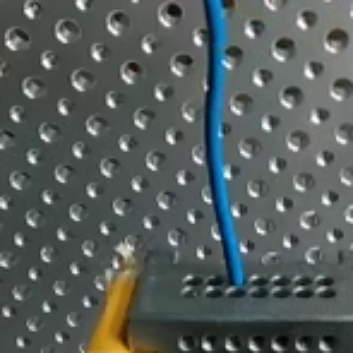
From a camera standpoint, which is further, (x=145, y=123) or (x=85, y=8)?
(x=145, y=123)

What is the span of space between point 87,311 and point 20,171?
0.265 ft

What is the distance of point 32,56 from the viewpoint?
28.8 centimetres

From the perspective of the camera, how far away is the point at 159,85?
0.952 ft

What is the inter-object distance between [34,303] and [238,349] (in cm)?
25.8

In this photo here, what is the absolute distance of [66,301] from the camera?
1.156 feet

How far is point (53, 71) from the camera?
29.1cm

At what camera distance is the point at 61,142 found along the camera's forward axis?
0.307m

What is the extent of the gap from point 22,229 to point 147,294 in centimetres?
22.3

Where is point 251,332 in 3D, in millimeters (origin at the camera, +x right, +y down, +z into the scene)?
(11, 24, 111)

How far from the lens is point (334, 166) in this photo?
0.301 meters

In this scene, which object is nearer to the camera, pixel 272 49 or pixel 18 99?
pixel 272 49

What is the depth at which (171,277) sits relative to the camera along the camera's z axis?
12.3 cm

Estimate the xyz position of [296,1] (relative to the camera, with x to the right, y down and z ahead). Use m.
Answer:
(0.044, -0.065, 0.266)

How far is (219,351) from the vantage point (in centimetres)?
11.3

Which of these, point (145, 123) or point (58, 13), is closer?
point (58, 13)

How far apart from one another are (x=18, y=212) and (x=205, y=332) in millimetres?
228

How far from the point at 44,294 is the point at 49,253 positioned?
0.023 metres

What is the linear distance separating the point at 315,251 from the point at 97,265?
0.333 ft

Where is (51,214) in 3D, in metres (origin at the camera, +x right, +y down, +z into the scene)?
(-0.055, 0.017, 0.327)

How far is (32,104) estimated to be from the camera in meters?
0.299
